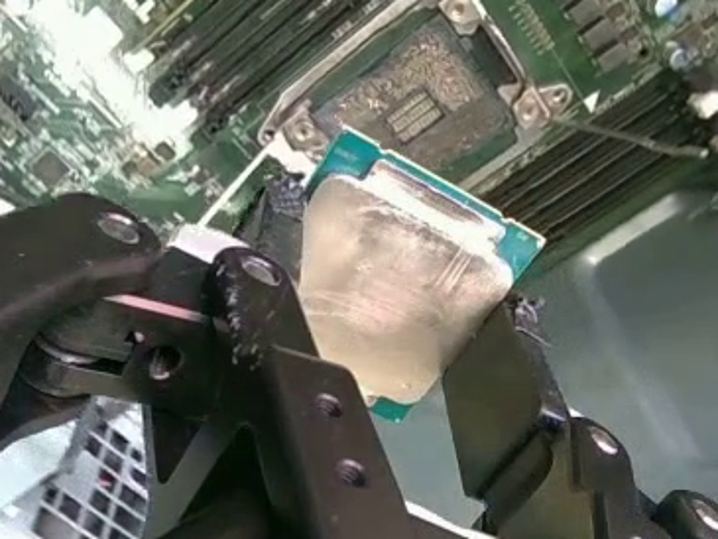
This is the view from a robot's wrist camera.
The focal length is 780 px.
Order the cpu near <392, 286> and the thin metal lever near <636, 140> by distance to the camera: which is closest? the cpu
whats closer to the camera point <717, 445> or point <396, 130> point <717, 445>
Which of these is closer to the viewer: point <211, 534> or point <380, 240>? point <211, 534>
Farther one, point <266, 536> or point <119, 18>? point <119, 18>
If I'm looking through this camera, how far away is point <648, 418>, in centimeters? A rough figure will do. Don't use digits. twenty-five centimetres
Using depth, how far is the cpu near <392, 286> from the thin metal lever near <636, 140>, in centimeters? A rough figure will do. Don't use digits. twenty centimetres
